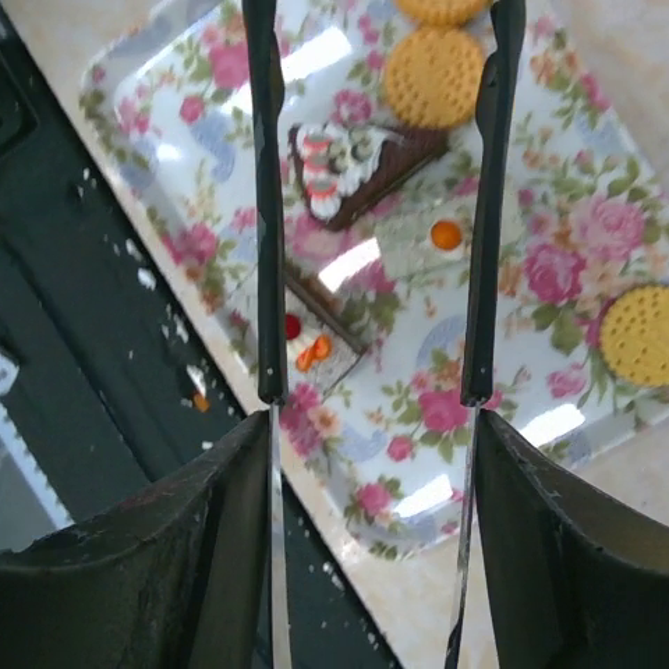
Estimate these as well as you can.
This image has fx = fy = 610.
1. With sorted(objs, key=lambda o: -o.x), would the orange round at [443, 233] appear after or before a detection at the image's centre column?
before
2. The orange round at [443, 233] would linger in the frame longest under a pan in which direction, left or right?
right
